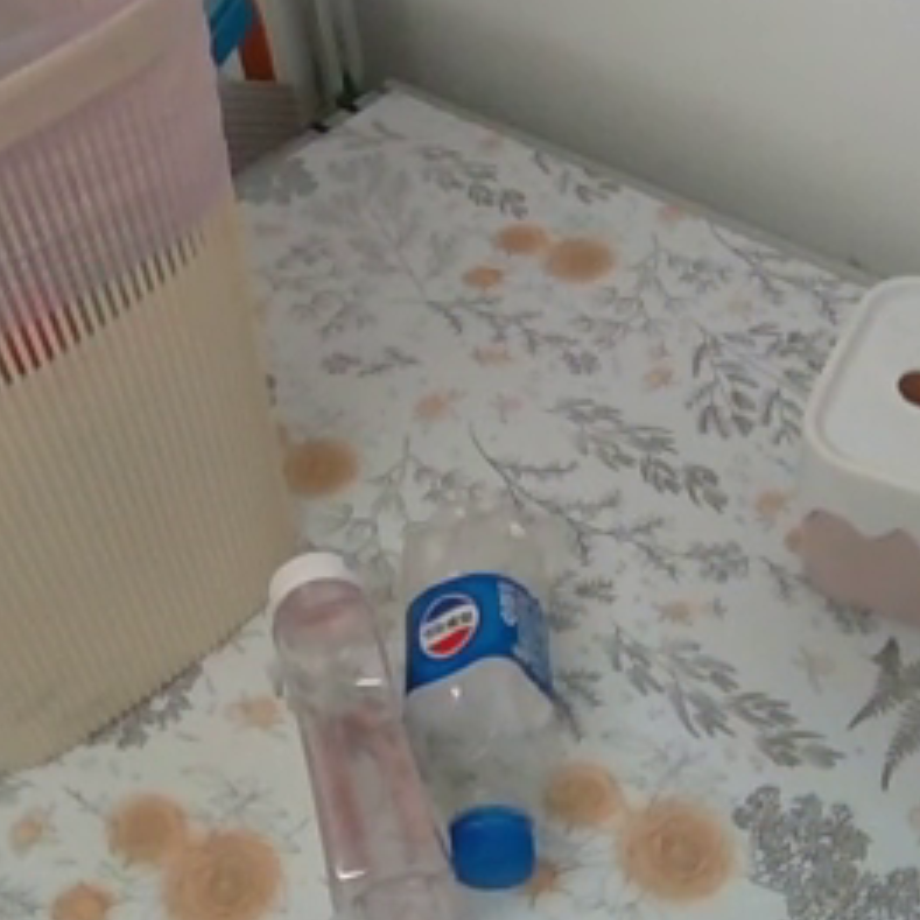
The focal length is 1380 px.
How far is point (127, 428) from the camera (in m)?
0.507
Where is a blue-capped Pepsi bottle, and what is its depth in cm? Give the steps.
Location: (473, 564)
Edges: (405, 697), (556, 689)
Apparent span = √((556 - 405)² + (697 - 689)²) = 151 px
Physical span ≈ 5.7 cm
Distance from the camera = focal length · physical span / apparent span = 1380 · 5.7 / 151 = 52.1 cm
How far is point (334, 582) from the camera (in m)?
0.568
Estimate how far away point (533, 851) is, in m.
0.490
